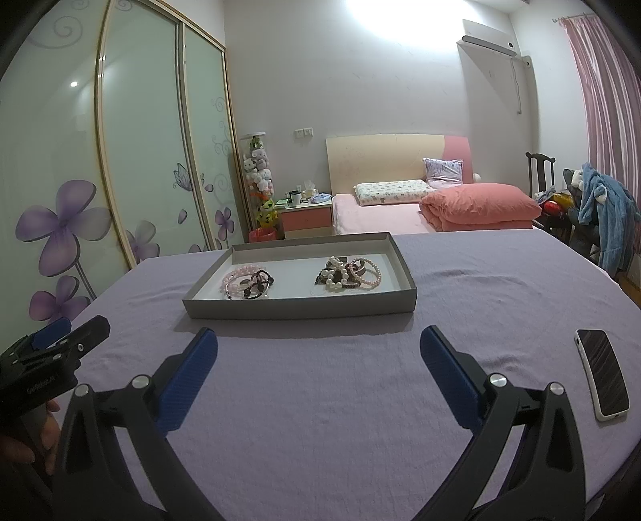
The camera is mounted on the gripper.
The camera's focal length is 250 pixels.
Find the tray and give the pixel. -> (304, 309)
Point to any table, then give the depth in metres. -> (320, 400), 0.197 m
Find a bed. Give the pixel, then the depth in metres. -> (400, 208), 1.726 m
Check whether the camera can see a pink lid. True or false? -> false
